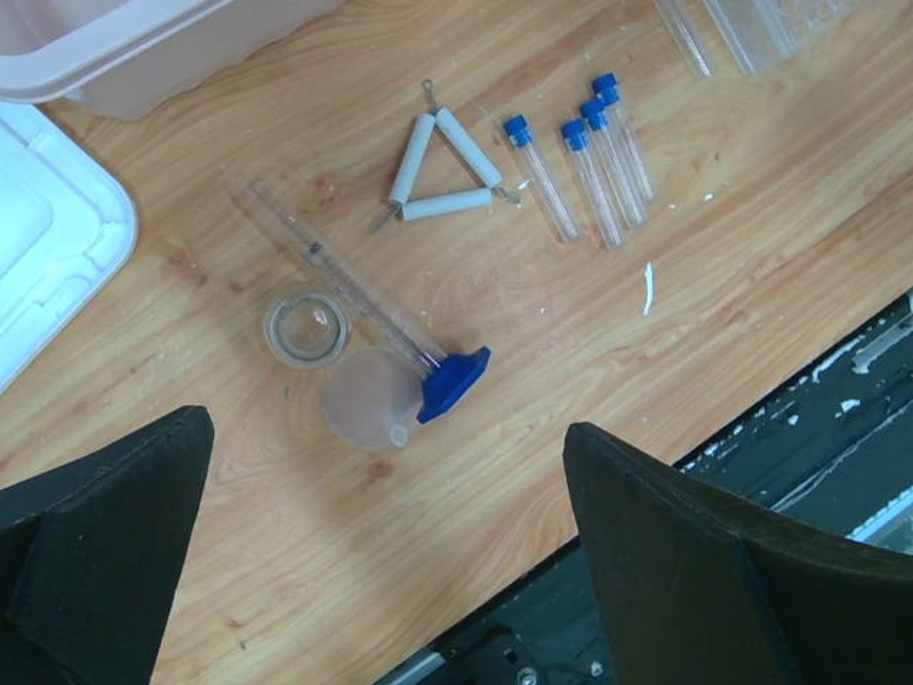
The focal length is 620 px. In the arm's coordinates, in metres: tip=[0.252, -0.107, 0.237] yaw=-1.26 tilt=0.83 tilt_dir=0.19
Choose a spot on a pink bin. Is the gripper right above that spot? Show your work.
Pink bin: pixel (110, 53)
Where the gripper would land: (340, 360)
Gap right in the picture ≈ -0.087 m
Gap up in the picture ≈ 0.114 m
Picture right, in the arm's axes = (cos(yaw), sin(yaw)) = (cos(-1.26), sin(-1.26)) = (0.306, -0.952)
Picture up, in the arm's axes = (-sin(yaw), cos(yaw)) = (0.952, 0.306)
Move = gap right × picture right + gap up × picture up = -0.087 × (0.306, -0.952) + 0.114 × (0.952, 0.306) = (0.082, 0.118) m
New position = tip + move = (0.252, -0.107) + (0.082, 0.118) = (0.334, 0.011) m
Length of the move = √(0.082² + 0.118²) = 0.144 m
Lined up (within 0.02 m)? 0.144 ≥ 0.02, so no
